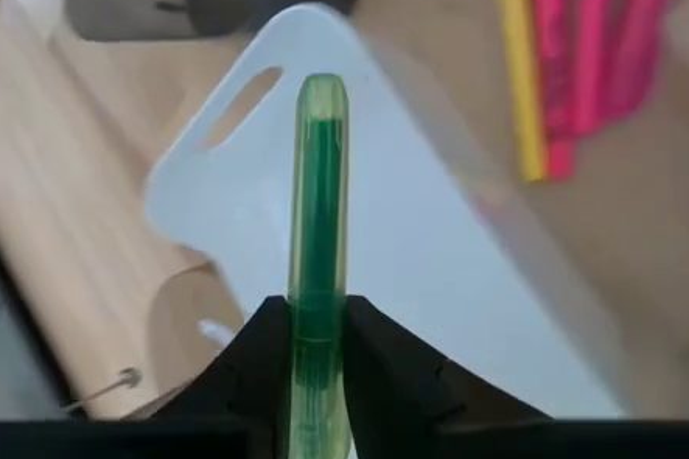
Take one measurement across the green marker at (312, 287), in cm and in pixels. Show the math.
True size ≈ 1.1 cm
Edges: (288, 287), (344, 287)
Apparent size = 344 − 288 = 56 px
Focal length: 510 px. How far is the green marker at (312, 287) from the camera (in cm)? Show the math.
Distance = focal length × true size / apparent size = 510 × 1.1 / 56 = 10.0 cm
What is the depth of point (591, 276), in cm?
21.0
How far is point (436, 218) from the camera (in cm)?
23.9
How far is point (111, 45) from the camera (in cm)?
37.6
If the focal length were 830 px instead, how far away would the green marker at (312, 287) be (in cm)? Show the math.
Distance = focal length × true size / apparent size = 830 × 1.1 / 56 = 16.3 cm
